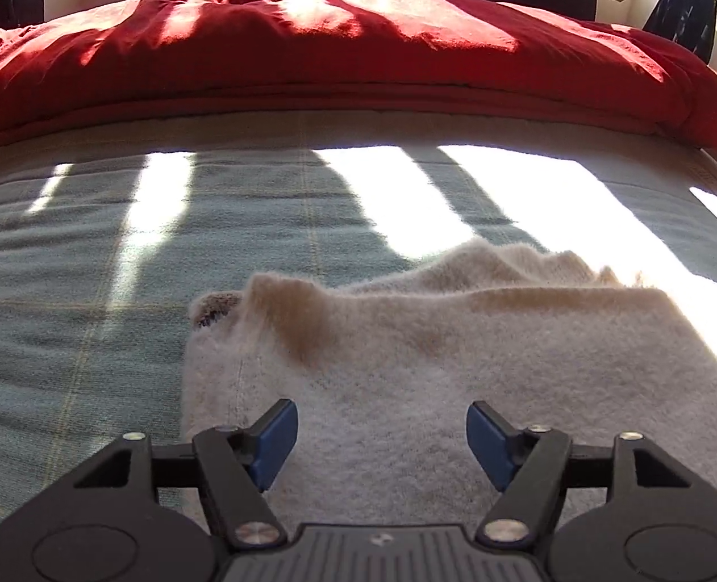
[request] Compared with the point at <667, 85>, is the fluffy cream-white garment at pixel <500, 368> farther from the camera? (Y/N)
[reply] N
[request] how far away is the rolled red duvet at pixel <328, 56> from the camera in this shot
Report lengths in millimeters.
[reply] It's roughly 489 millimeters from the lens.
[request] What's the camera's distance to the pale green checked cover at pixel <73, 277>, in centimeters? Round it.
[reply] The depth is 27 centimeters.
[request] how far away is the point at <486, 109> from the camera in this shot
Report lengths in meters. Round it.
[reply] That's 0.55 meters.
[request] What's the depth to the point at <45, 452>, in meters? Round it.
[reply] Somewhere near 0.17 meters.
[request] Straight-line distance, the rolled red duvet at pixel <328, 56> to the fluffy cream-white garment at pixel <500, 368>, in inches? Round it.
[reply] It's about 18 inches.
